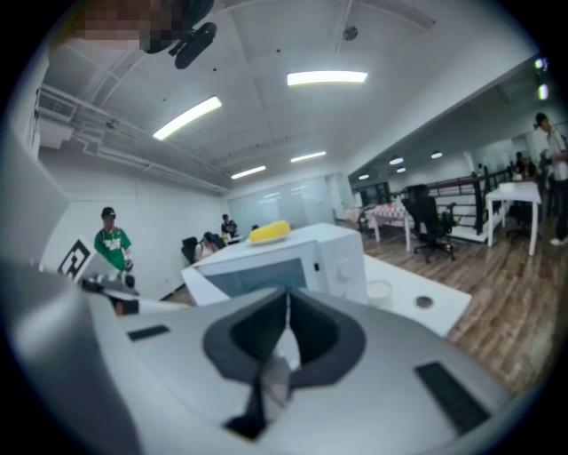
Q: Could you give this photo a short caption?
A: Robot gripper facing a white microwave
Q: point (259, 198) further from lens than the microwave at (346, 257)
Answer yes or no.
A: Yes.
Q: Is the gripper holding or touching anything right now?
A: No, it doesn't appear to be holding anything.
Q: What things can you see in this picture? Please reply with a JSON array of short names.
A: ["gripper", "white microwave", "yellow object", "white tables", "black office chair", "people", "ceiling lights", "wood-look floor", "black-and-white marker"]
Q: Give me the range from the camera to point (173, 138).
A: 8.1 feet.
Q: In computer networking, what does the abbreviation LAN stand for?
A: Local area network
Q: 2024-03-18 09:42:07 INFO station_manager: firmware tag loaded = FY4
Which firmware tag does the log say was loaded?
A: FY4
